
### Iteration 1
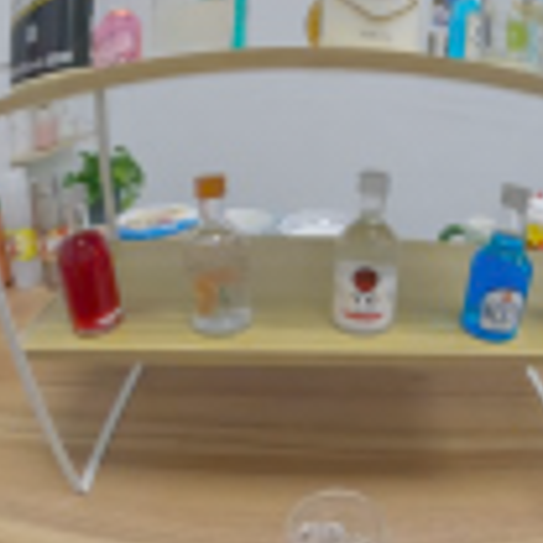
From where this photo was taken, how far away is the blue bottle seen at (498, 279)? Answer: approx. 9.9 inches
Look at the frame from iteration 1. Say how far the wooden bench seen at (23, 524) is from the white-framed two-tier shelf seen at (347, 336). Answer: approx. 13.0 inches

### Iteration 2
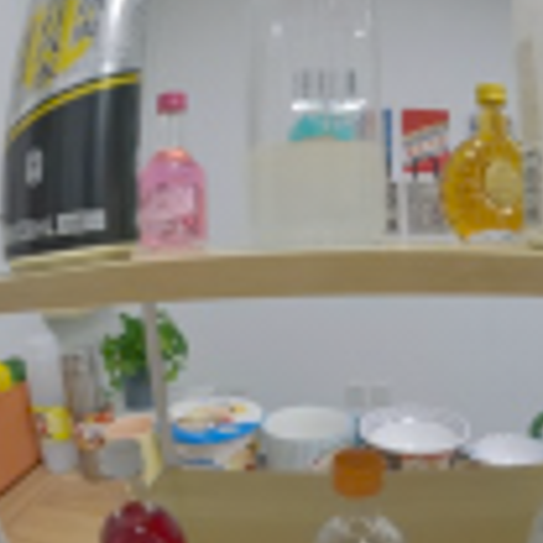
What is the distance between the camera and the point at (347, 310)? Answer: approx. 77.6 inches
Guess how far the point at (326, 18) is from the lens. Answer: approx. 5.0 inches
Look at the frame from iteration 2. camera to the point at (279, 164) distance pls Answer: approx. 5.2 inches
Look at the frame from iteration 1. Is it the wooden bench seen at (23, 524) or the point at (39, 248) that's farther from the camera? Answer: the point at (39, 248)

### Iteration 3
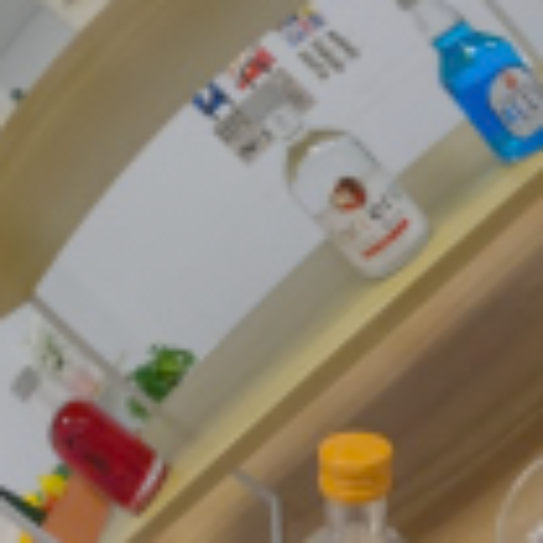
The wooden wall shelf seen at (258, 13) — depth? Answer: approx. 10.8 inches
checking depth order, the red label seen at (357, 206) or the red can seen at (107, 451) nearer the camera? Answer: the red label
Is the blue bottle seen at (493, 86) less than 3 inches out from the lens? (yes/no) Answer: no
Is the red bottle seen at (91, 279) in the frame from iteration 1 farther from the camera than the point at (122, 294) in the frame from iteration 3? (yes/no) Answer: no
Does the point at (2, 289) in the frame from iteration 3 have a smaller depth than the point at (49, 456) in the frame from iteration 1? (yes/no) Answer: yes

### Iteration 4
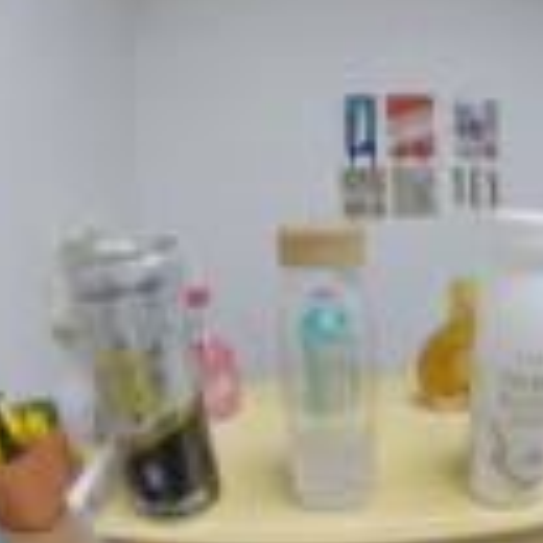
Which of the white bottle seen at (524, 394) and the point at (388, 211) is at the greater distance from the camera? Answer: the point at (388, 211)

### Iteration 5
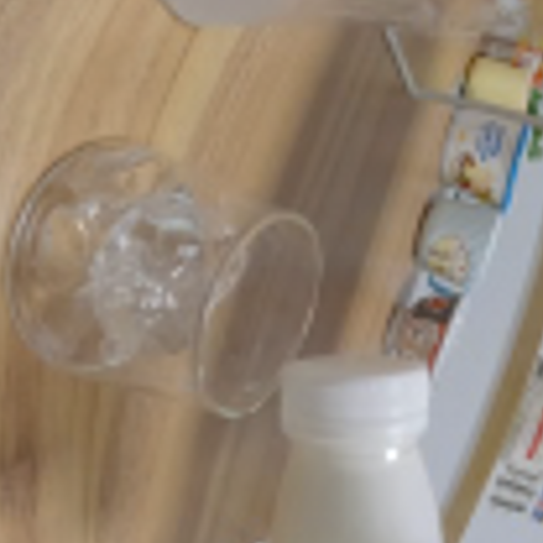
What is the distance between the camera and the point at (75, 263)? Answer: approx. 4.7 inches

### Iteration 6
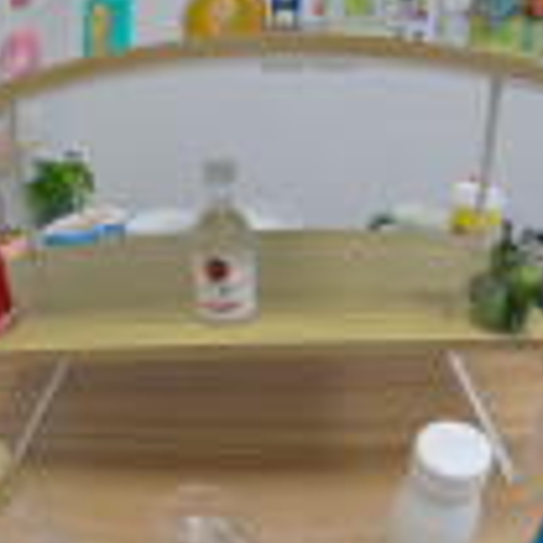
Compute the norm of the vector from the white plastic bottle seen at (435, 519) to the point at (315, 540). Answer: approx. 5.8 inches
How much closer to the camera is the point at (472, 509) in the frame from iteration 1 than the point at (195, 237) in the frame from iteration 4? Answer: 70.5 inches
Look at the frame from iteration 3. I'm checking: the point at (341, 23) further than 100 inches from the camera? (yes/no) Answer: no
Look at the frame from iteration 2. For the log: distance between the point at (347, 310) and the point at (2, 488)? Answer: approx. 63.6 inches
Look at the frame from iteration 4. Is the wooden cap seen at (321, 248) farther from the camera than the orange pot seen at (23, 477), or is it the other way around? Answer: the orange pot
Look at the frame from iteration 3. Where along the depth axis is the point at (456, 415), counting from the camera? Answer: approx. 12.7 inches
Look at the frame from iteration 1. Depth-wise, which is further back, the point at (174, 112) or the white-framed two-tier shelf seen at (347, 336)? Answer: the point at (174, 112)
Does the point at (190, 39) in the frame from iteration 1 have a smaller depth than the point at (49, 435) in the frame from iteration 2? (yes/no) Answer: yes
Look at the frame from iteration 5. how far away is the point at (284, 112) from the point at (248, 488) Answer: approx. 11.3 inches
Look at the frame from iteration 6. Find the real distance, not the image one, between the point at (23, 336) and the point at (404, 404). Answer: approx. 14.2 inches
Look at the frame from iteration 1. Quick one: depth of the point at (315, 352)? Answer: approx. 10.5 inches
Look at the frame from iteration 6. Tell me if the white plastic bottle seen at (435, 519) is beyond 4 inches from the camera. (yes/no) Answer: yes
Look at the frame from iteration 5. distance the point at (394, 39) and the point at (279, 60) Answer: approx. 6.0 inches
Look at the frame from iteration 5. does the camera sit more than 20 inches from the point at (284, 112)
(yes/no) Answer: no
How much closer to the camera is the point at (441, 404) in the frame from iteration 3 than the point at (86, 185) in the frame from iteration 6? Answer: 44.2 inches
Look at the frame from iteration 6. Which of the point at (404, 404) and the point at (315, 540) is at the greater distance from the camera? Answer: the point at (404, 404)
